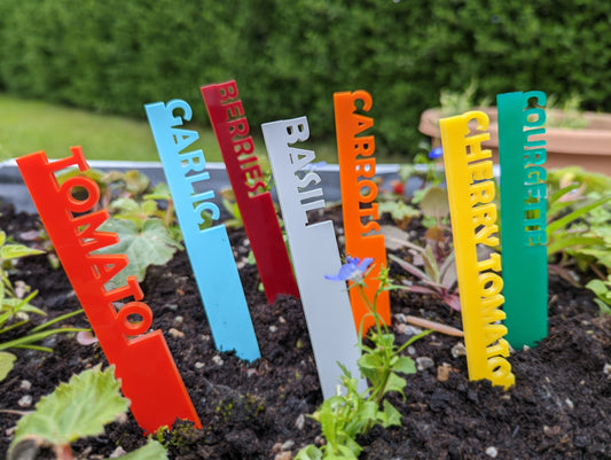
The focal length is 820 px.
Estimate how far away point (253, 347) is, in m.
0.43
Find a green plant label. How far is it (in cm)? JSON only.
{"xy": [524, 215], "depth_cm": 40.4}
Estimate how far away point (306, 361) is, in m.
0.43
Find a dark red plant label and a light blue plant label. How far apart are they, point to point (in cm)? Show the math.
Dark red plant label: at (250, 188), depth ≈ 44.3 cm
Light blue plant label: at (312, 255), depth ≈ 38.0 cm
Difference across the image ≈ 4.7 cm
Depth difference = 44.3 - 38.0 = 6.3 cm
Distance = √(difference across the image² + depth difference²) = √(4.7² + 6.3²) = 7.9 cm
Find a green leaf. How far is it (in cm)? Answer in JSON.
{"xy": [75, 408], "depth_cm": 32.3}
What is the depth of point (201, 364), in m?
0.42
